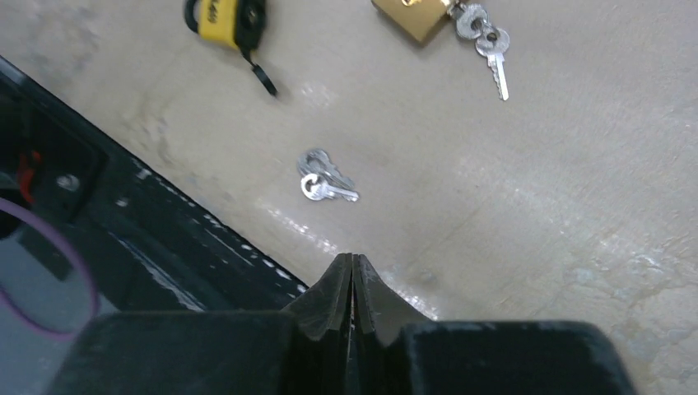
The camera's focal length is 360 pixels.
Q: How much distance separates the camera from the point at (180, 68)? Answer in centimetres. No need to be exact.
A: 28 centimetres
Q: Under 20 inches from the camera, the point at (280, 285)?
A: yep
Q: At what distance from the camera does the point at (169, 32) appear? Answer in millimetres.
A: 285 millimetres
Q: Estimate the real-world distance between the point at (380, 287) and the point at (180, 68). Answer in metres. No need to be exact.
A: 0.27 metres
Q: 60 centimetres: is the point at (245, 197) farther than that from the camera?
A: nope
